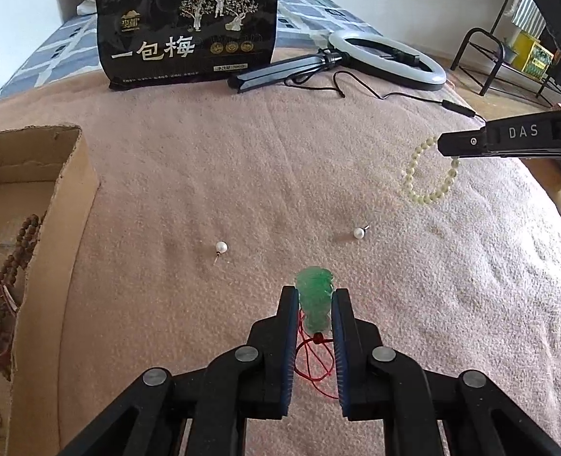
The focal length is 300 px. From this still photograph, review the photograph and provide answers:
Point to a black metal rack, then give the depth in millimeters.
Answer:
(500, 63), 1194 millimeters

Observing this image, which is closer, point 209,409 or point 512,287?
point 209,409

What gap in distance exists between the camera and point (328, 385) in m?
0.171

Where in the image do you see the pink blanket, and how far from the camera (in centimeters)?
(263, 168), 27.7 centimeters

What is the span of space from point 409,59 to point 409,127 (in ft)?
0.939

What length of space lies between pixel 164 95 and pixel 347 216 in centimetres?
27.4

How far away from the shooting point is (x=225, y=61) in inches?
13.61

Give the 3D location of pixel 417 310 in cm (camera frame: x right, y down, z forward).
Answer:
(10.5, 6.5, 20.8)

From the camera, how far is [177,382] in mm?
68

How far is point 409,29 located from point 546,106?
166.2 centimetres

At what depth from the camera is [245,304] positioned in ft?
0.650

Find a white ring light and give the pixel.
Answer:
[386, 59]

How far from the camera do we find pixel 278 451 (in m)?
0.143

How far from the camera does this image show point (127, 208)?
0.760 feet

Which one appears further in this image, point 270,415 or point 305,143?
point 305,143

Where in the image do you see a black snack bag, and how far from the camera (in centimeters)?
(188, 29), 30.0 centimeters

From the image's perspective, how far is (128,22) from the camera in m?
0.269

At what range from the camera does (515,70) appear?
1297 mm

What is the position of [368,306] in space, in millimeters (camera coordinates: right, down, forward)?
(64, 58, 206)

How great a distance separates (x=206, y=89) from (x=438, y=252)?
334mm

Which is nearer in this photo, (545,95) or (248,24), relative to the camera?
(248,24)
